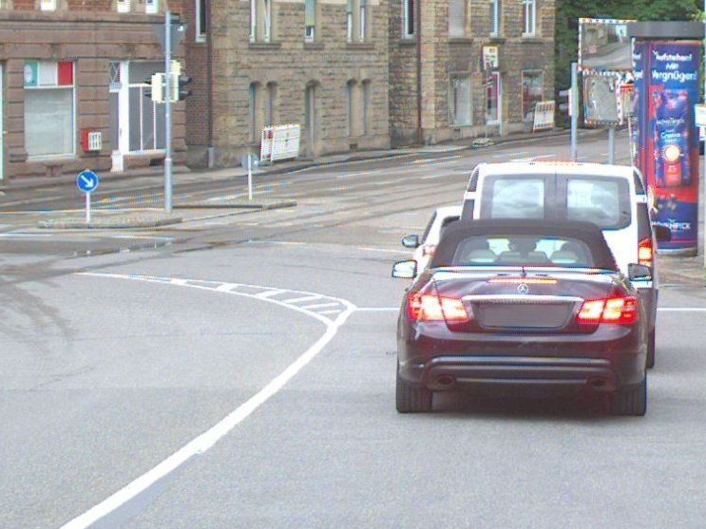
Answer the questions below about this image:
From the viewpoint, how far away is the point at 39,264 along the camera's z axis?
5535 cm

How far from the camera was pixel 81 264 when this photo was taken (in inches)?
2182

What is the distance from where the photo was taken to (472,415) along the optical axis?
23094mm

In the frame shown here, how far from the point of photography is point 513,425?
22.3 metres

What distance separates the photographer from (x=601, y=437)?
21.5 meters

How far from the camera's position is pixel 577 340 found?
22.4m

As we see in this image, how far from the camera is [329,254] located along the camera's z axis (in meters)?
57.9
